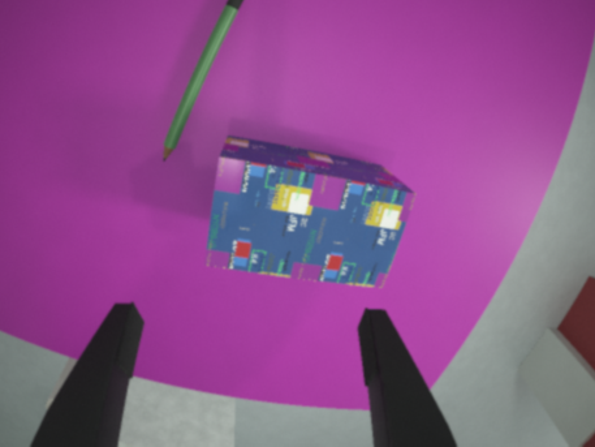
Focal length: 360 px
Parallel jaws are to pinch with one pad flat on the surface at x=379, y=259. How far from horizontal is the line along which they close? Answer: 90°
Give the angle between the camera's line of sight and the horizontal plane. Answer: 65°
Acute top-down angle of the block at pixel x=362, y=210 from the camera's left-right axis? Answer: 13°
